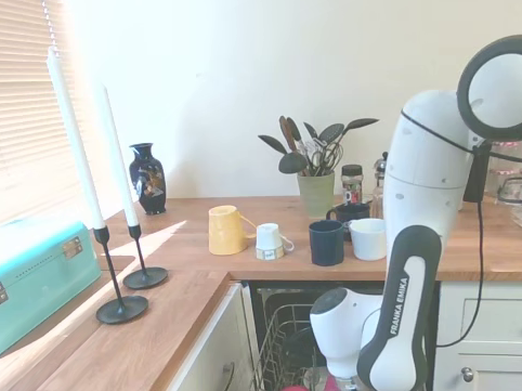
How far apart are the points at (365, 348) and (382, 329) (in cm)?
4.8
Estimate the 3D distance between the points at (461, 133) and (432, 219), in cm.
11.1
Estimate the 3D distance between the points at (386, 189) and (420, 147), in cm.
8.2
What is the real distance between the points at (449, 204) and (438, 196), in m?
0.02
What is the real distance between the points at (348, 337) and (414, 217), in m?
0.23
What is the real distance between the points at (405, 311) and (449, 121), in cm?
24.8
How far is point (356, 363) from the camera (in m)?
0.71
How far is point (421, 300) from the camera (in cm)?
56.9
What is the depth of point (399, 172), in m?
0.57
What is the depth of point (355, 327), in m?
0.69
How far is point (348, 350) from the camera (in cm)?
69.4
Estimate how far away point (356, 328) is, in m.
0.69
